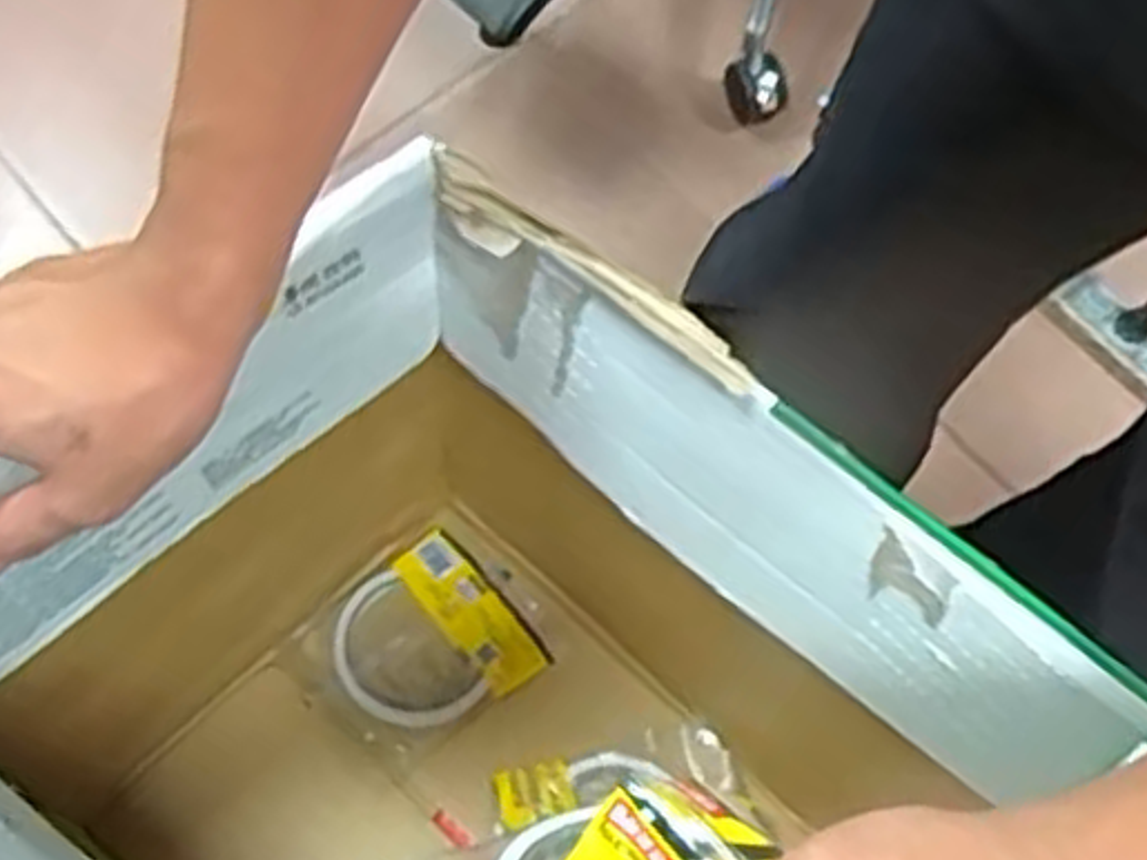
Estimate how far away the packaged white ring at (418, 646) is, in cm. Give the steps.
Opposite edges: (316, 701), (511, 568)
Real span ≈ 13.2 cm
Apparent span = √((511 - 316)² + (701 - 568)²) = 236 px
Focal length ≈ 1390 px
Depth = focal length × real span / apparent span = 1390 × 13.2 / 236 = 77.7 cm
